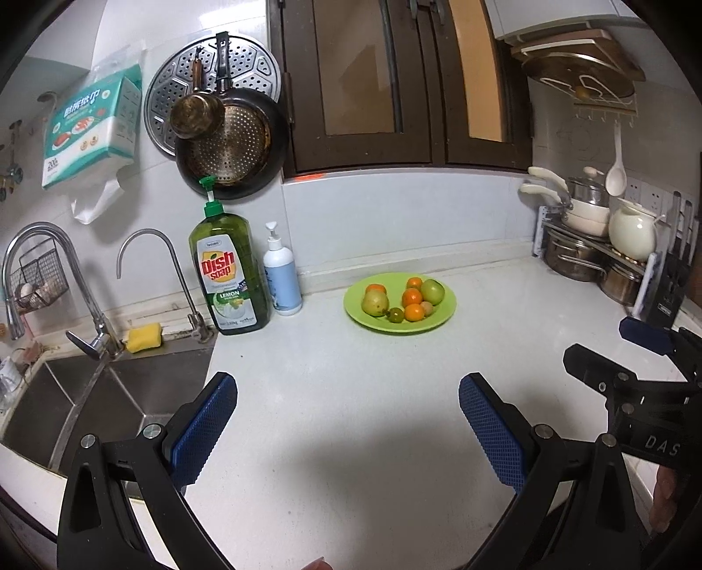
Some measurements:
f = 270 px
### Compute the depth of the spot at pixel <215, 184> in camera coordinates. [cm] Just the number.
42.6

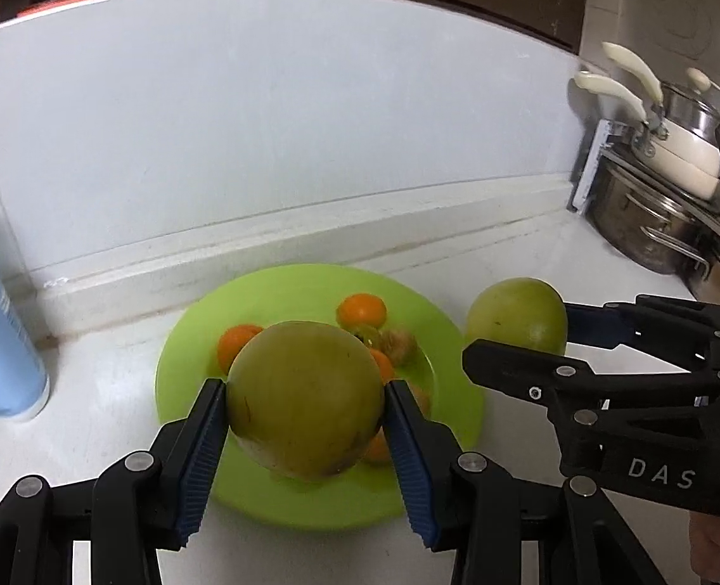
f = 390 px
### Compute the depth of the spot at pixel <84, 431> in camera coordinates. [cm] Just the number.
19.7

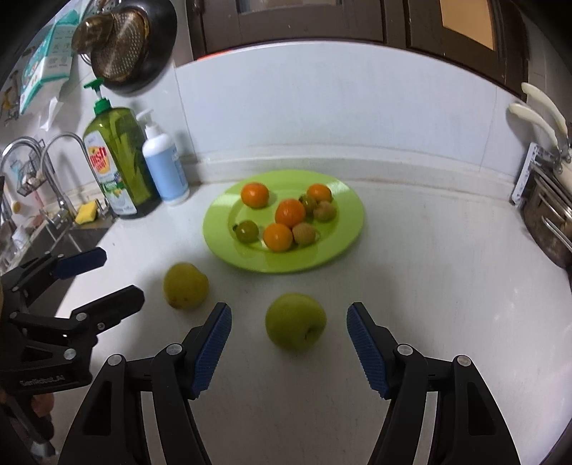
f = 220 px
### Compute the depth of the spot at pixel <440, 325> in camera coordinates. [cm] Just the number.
17.5

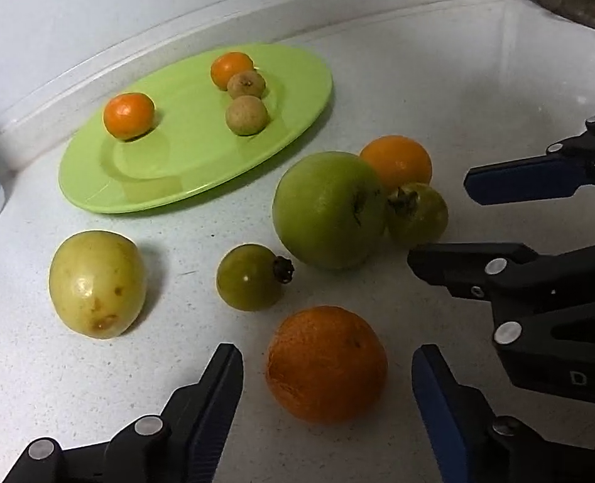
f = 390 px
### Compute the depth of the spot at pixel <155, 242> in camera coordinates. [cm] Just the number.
20.8

